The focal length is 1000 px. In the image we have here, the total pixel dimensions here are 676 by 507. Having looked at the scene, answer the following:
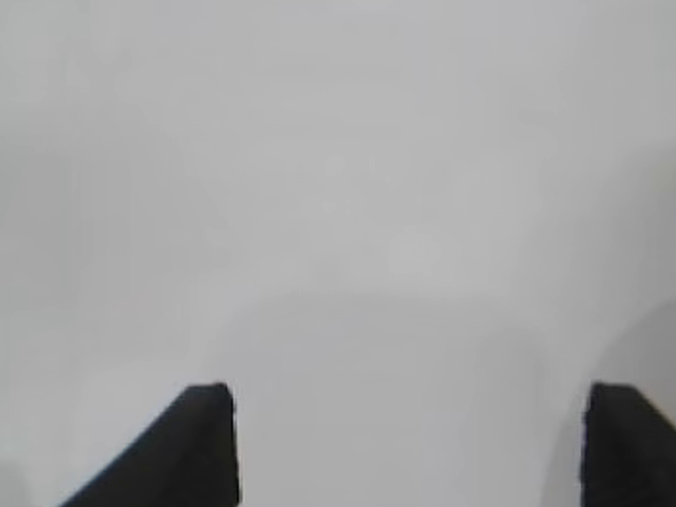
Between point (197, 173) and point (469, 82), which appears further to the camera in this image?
point (469, 82)

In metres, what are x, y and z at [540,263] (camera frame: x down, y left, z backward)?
(0.003, -0.065, -0.319)

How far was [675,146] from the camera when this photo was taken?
0.362m

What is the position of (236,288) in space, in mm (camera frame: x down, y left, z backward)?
(9, 28, -277)

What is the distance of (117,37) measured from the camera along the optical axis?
29.4 cm

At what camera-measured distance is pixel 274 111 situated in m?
0.305

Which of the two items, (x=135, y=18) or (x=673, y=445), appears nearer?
(x=673, y=445)

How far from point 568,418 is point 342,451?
2.92 inches

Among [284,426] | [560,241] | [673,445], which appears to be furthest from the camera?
[560,241]

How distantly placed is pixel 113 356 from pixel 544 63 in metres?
0.188

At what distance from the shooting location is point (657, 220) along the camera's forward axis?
13.56 inches

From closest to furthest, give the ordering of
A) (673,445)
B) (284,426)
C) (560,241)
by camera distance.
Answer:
(673,445) < (284,426) < (560,241)

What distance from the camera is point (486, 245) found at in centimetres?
31.4

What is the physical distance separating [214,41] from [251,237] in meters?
0.065

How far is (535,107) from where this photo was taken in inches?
13.58

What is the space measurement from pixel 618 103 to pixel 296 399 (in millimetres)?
173

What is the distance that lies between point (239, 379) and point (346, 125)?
91mm

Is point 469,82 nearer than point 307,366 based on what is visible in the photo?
No

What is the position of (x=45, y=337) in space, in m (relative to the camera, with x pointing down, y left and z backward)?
(0.020, 0.071, -0.253)

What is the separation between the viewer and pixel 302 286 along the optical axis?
0.934 feet

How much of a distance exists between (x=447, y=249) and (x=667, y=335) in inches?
3.20

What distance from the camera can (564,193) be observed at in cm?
33.4

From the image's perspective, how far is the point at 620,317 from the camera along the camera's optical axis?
0.322 meters
